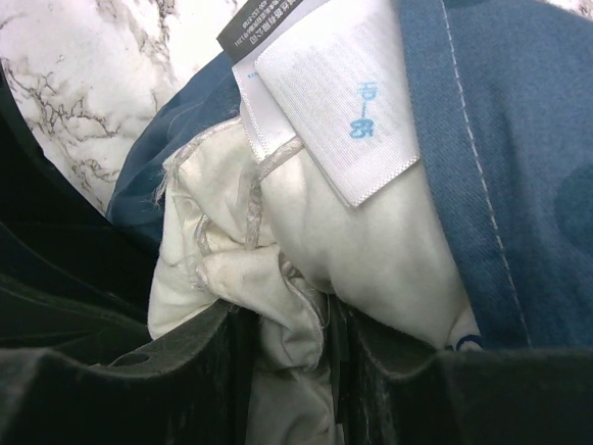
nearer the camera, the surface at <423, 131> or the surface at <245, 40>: surface at <423, 131>
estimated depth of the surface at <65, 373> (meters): 0.04
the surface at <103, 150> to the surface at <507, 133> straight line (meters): 0.23
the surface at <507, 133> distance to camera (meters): 0.08
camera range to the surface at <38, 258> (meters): 0.13
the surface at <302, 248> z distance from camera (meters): 0.10
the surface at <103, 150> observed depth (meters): 0.24
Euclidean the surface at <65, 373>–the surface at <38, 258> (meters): 0.11
